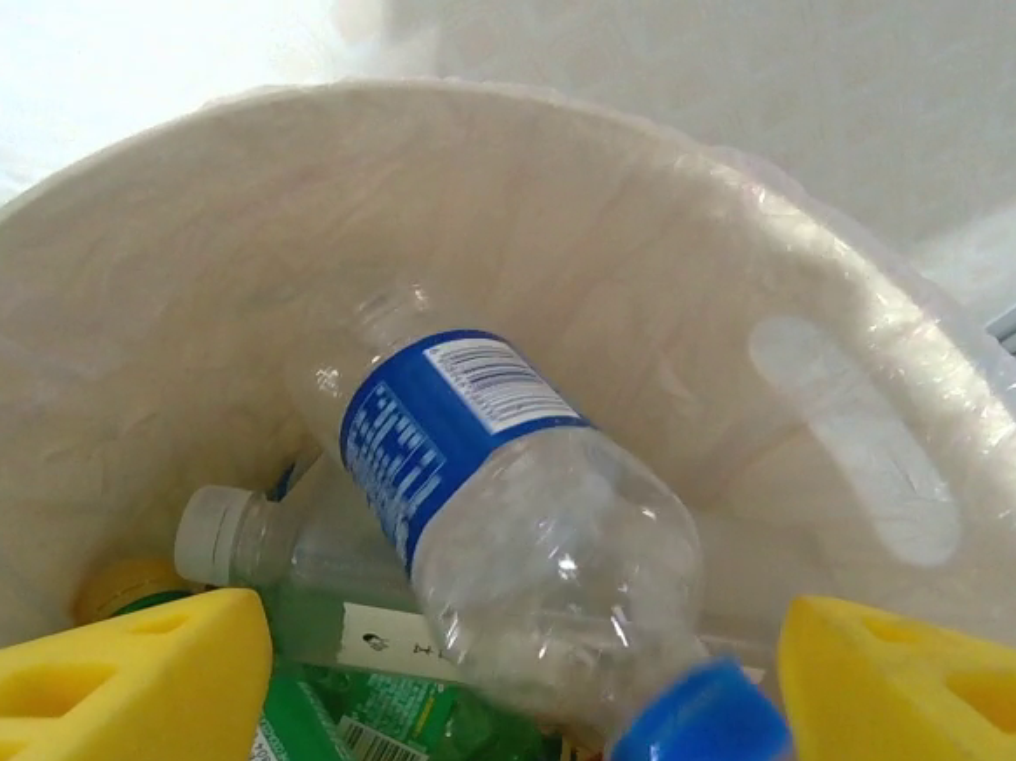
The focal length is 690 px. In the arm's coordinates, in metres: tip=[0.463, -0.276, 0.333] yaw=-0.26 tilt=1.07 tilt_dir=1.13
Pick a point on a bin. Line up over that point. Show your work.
Bin: pixel (835, 402)
Where the gripper would land: (385, 726)
Offset right in the picture ≈ 0.114 m
Offset up in the picture ≈ 0.087 m
Picture right, in the arm's axes = (cos(yaw), sin(yaw)) = (cos(-0.26), sin(-0.26)) = (0.966, -0.257)
Picture up, in the arm's axes = (-sin(yaw), cos(yaw)) = (0.257, 0.966)
Move = offset right × picture right + offset up × picture up = 0.114 × (0.966, -0.257) + 0.087 × (0.257, 0.966) = (0.132, 0.055) m
Goal = tip + move = (0.463, -0.276) + (0.132, 0.055) = (0.595, -0.221) m
Distance to move = √(0.132² + 0.055²) = 0.143 m
Lined up to begin with (within 0.02 m)? 0.143 ≥ 0.02, so no
